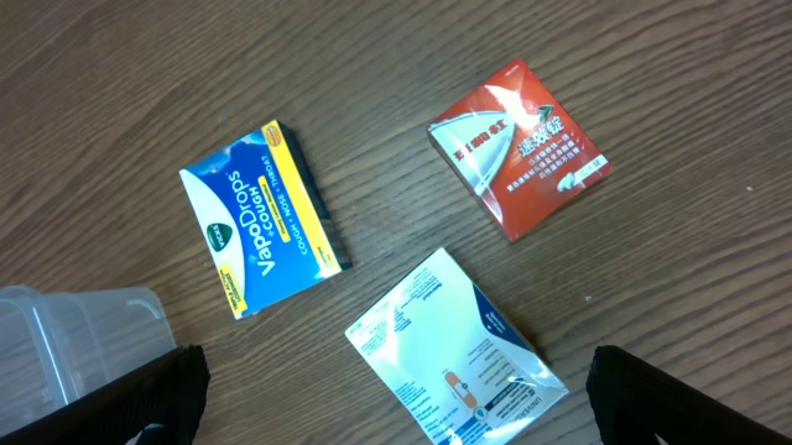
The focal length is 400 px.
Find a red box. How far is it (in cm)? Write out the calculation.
Pixel: (521, 153)
Opposite edges: (471, 92), (562, 205)
Size in pixels = √((562 - 471)² + (205 - 92)²) = 145 px
True size ≈ 8.6 cm
Depth = focal length × true size / size in pixels = 400 × 8.6 / 145 = 23.7 cm
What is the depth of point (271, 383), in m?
0.290
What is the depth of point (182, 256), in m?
0.307
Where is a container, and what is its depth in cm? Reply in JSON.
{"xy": [78, 338], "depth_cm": 22.7}
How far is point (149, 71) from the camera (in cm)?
32.0
